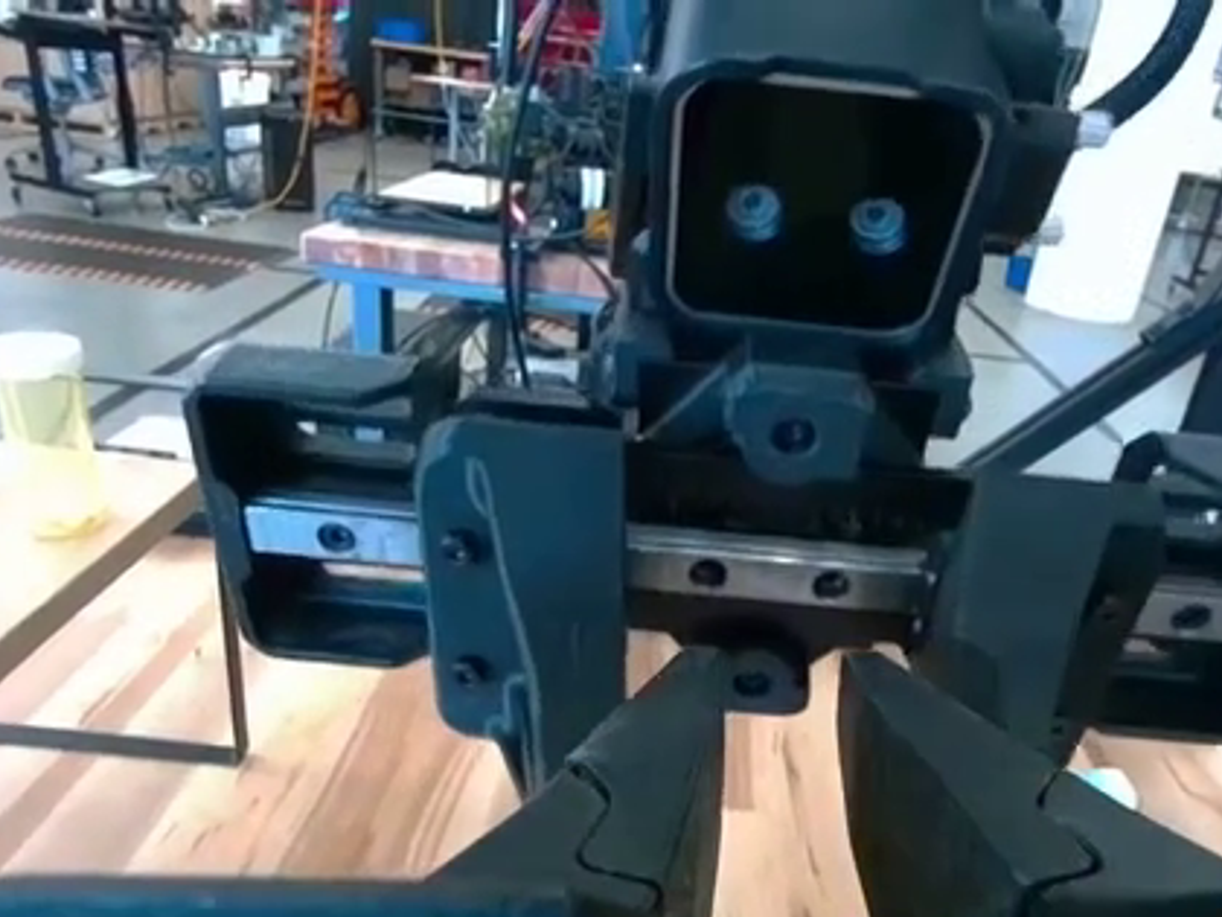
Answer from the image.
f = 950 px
Please tell me how long the bottle near column 27, row 359 is. Give it in meters.
Answer: 0.066 m.
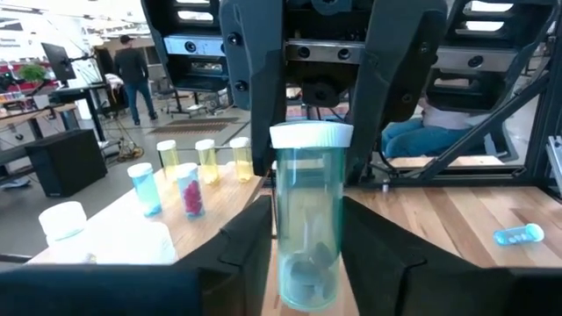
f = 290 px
Please tell me how long the white cap near column 303, row 134 is. Give it in meters.
Answer: 0.028 m.
